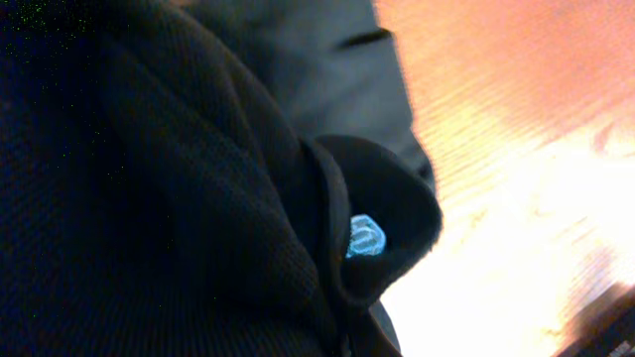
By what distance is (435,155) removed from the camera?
242 mm

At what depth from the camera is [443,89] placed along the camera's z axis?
238 mm

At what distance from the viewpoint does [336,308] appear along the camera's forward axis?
0.071 m

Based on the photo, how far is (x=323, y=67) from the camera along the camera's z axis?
0.615 feet

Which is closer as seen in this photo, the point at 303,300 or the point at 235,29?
the point at 303,300

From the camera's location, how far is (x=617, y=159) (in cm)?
30.4

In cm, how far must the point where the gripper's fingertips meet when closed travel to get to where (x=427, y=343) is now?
21.6

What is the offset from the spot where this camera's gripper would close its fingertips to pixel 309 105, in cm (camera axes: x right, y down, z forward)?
(-0.5, -7.6, 8.9)

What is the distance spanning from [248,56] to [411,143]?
0.127 m

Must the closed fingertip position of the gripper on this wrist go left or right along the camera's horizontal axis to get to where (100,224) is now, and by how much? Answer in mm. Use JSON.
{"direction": "left", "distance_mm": 51}

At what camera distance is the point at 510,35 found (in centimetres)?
24.9

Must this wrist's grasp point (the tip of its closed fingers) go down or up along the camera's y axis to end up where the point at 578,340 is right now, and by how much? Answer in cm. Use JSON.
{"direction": "down", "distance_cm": 12.9}

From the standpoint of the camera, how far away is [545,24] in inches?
10.15

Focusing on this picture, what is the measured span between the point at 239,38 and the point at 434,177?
0.535ft

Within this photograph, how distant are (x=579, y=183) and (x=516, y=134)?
0.305 ft

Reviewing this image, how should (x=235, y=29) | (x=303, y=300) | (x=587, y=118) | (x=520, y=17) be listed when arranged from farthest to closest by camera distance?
(x=587, y=118) > (x=520, y=17) > (x=235, y=29) > (x=303, y=300)

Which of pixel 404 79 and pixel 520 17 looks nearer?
pixel 404 79

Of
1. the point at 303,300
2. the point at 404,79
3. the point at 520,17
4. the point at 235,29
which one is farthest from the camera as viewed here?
the point at 520,17

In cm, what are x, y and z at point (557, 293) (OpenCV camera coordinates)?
(22.6, 10.9, 30.3)

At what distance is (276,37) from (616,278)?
402mm

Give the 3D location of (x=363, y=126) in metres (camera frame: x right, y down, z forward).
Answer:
(0.027, -0.033, 0.202)

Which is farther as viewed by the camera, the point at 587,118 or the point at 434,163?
the point at 587,118

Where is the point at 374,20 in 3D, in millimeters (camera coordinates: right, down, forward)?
(35, -103, 207)

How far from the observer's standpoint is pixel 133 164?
0.267 feet

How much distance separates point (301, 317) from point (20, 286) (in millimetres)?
54

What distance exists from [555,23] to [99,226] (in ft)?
1.104

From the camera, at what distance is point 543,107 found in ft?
0.882
